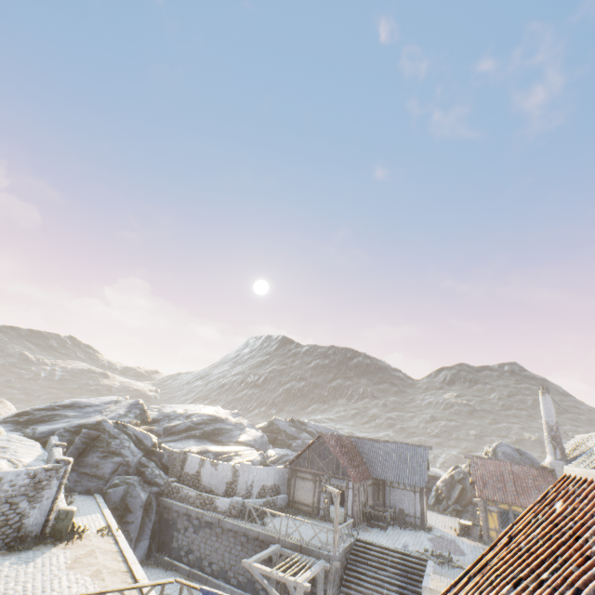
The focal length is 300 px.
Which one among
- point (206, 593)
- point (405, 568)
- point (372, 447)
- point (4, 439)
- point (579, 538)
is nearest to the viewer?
point (579, 538)

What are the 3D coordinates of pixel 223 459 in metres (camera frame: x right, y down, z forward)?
(-6.98, 15.33, 28.11)

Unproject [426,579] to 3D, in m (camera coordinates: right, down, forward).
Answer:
(6.45, 14.15, 14.91)

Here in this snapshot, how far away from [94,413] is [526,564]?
3431cm

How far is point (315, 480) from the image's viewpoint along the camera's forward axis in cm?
2381

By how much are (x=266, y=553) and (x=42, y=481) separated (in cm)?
1149

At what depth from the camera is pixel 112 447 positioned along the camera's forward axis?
74.7ft

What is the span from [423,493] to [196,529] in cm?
1811

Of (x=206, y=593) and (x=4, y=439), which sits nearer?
(x=206, y=593)

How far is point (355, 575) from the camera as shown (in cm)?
1728

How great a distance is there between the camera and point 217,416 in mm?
37781

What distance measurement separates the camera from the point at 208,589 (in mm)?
9133

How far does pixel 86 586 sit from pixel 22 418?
25.6 metres

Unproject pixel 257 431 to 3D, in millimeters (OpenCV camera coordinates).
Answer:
(-5126, 17427, 38594)

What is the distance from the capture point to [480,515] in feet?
72.4

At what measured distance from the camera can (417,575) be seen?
1691 cm

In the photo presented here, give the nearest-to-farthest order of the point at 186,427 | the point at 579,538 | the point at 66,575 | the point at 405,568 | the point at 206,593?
the point at 579,538 < the point at 206,593 < the point at 66,575 < the point at 405,568 < the point at 186,427

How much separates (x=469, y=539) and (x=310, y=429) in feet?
80.4

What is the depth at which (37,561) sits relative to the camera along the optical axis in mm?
11648

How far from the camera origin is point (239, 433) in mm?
36781

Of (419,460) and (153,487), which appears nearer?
(153,487)

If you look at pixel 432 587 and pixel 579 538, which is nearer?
pixel 579 538

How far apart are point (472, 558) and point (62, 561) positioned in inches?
881
